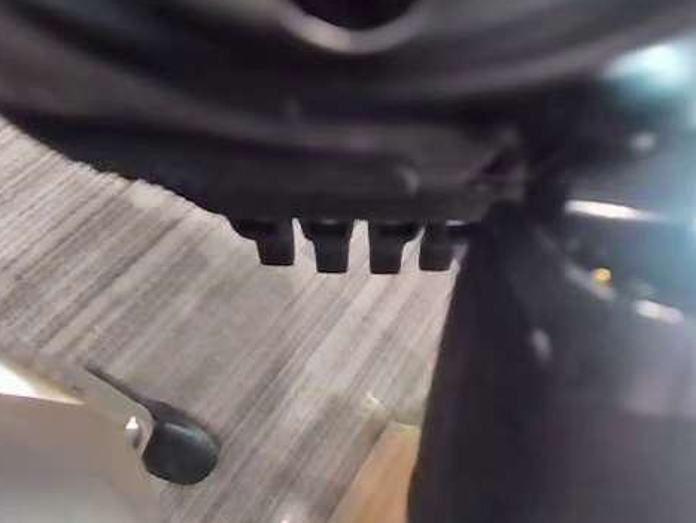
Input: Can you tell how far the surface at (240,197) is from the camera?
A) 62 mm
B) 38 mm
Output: A)
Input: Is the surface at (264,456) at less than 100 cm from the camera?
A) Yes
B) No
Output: A)
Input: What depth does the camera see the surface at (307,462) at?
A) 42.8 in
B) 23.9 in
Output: B)
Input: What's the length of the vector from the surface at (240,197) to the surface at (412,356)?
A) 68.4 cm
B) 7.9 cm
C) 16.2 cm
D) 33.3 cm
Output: A)
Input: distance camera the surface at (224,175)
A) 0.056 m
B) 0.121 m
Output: A)
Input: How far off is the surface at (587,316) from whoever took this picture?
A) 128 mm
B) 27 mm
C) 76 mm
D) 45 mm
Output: D)
